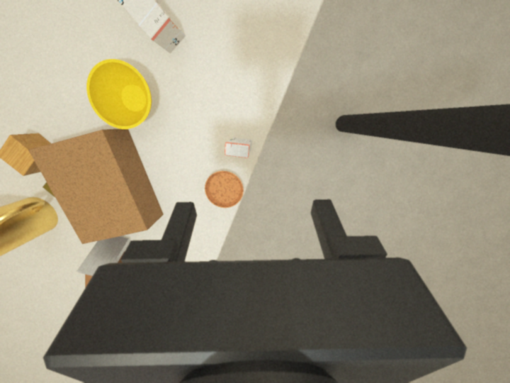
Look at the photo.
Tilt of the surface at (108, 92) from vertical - 35 degrees
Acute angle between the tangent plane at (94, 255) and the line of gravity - 32 degrees
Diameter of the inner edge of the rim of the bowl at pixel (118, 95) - 0.08 m
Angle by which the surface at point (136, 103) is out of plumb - 90 degrees
